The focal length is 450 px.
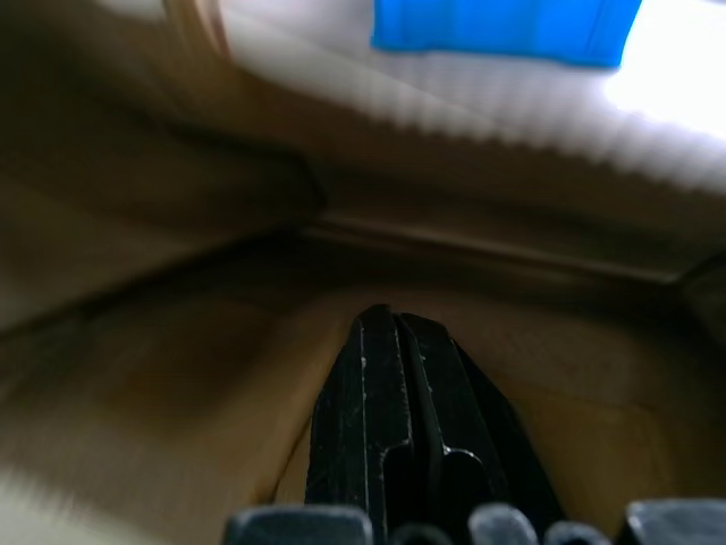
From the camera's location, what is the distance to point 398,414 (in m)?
0.060

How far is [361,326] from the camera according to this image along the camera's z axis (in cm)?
7.5

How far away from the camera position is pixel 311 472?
6.0 cm

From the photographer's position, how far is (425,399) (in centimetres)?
6.3

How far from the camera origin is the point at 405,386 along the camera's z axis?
65mm

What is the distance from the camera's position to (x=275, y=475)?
0.236 ft

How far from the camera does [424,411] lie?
6.1 centimetres

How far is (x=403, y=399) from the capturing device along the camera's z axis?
62 mm

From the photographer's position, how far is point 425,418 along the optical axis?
0.060 meters
